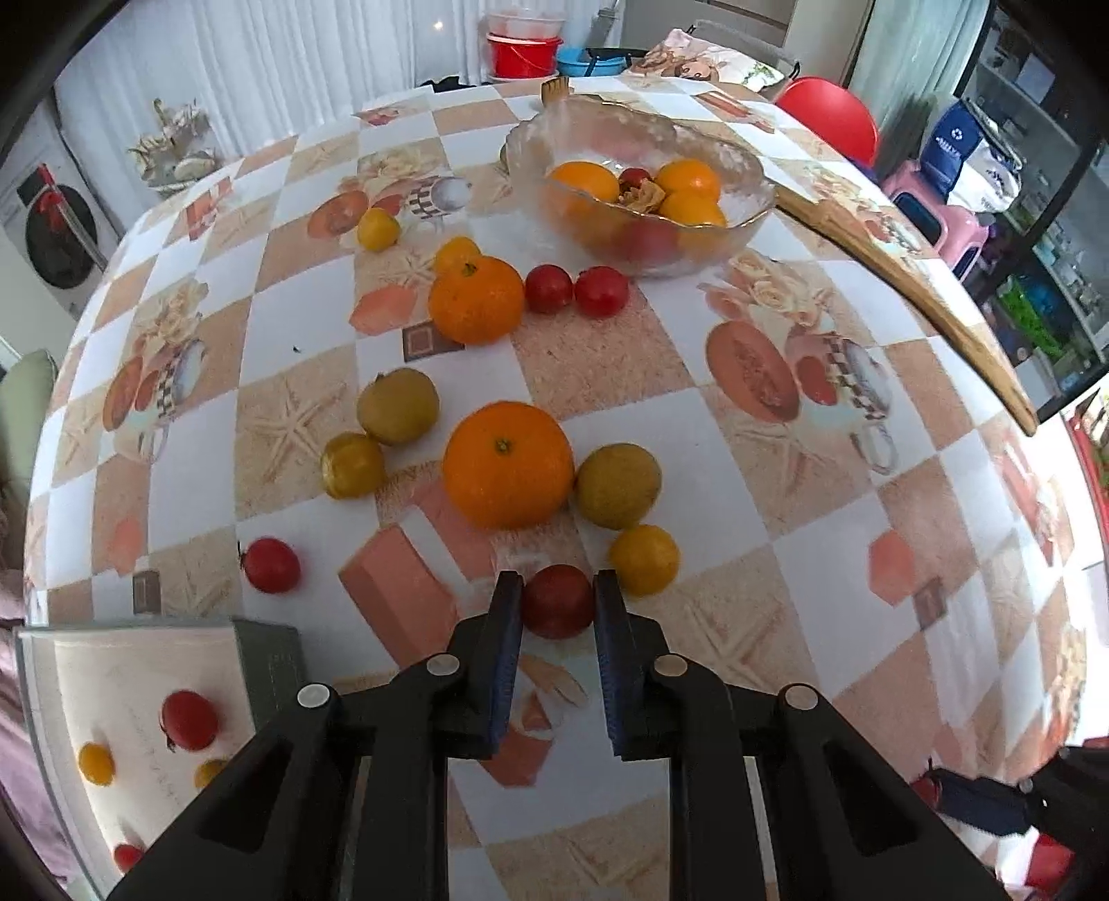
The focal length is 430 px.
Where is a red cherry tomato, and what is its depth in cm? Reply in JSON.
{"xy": [271, 564], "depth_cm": 11.5}
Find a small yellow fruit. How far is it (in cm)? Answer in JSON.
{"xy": [644, 558], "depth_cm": 11.9}
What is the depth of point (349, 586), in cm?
12.7
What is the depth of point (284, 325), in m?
0.166
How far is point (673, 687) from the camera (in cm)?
7.1
